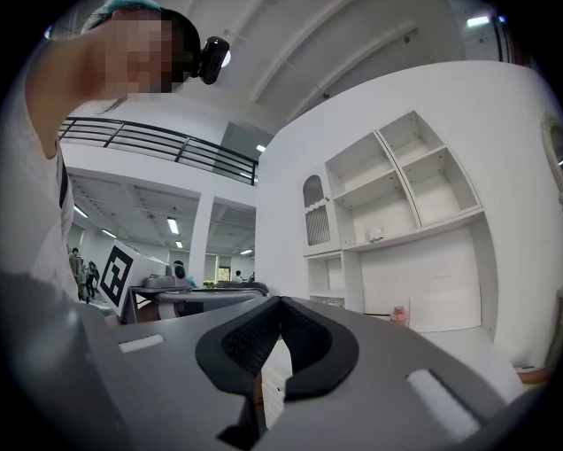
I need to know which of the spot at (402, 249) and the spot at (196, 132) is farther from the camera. the spot at (196, 132)
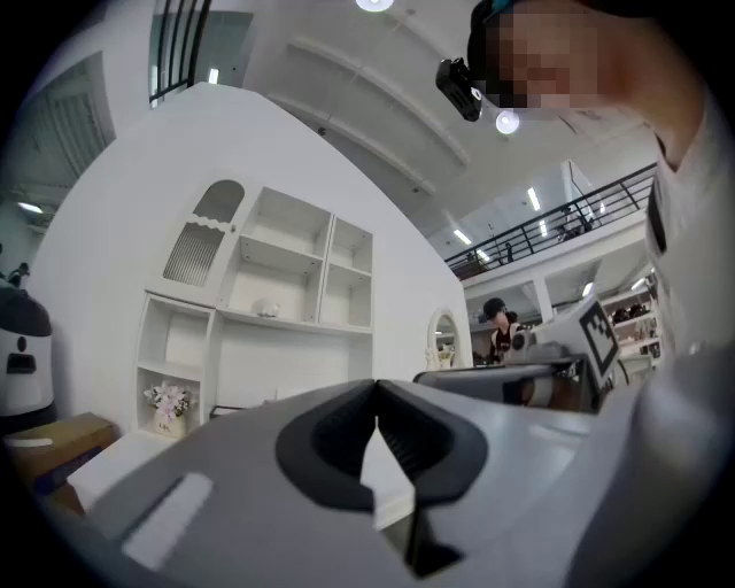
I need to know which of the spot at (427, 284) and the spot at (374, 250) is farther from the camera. the spot at (427, 284)
